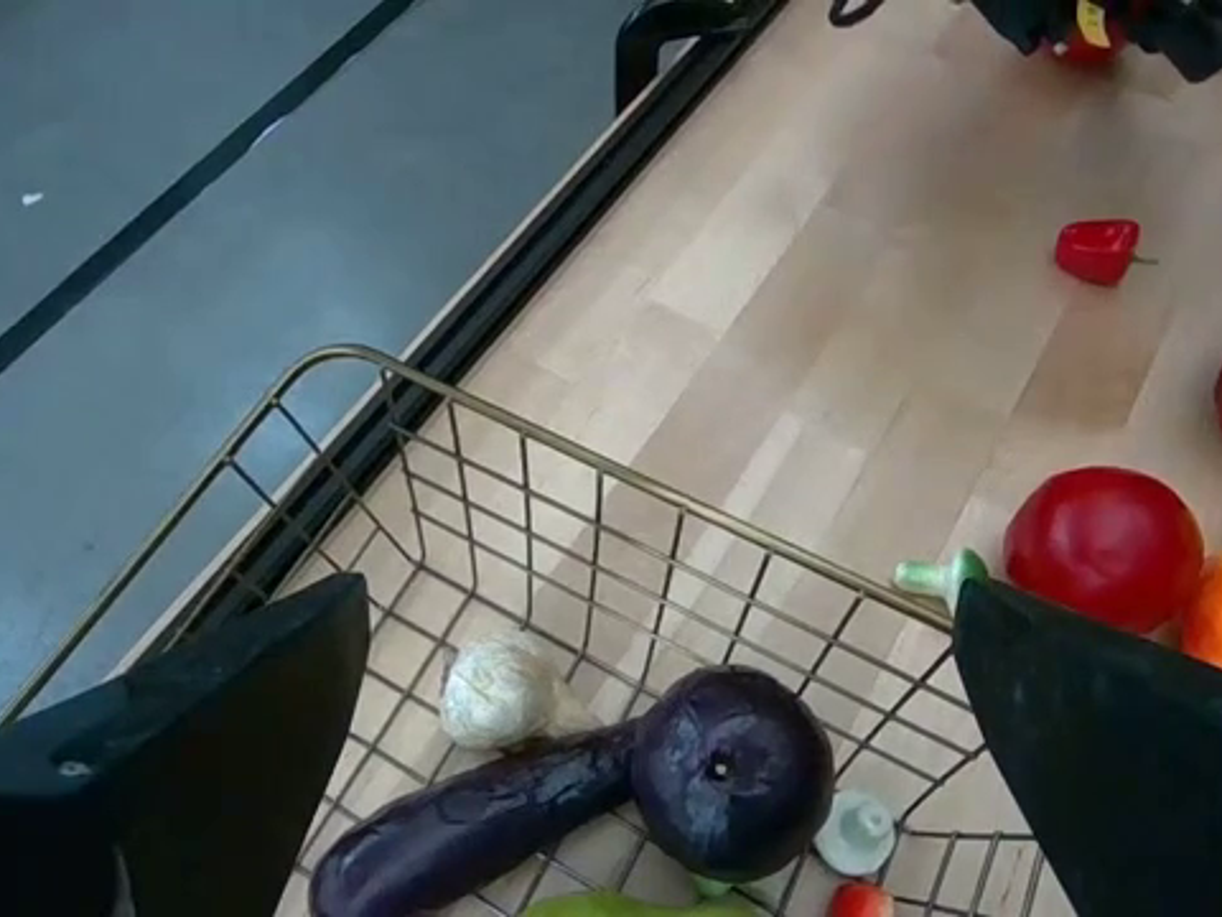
### How much is the distance from the purple eggplant at (512, 803) to the whitish garlic at (497, 683) in millimetres? Answer in JSON.
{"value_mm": 43}

### Am I right that the whitish garlic is wider than 80 mm? Answer in JSON.
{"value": false}

